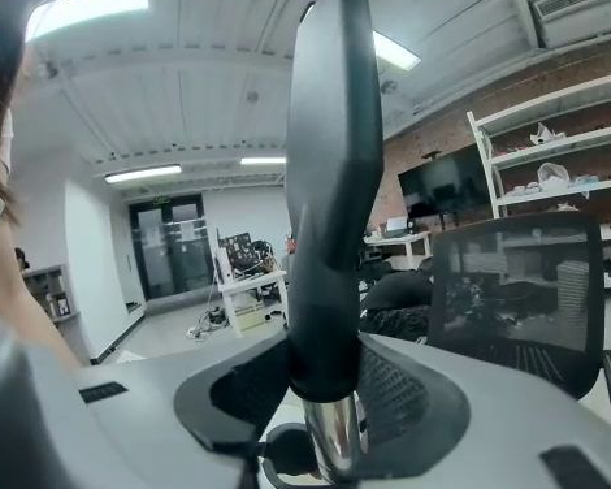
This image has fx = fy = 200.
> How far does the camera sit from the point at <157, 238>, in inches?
182.7 inches
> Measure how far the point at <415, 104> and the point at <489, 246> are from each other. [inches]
139.8 inches
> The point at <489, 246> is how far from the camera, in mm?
441 millimeters
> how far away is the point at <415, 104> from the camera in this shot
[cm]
265.0 centimeters
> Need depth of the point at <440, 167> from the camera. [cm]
222.0 centimeters
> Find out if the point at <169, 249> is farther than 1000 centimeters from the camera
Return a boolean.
False
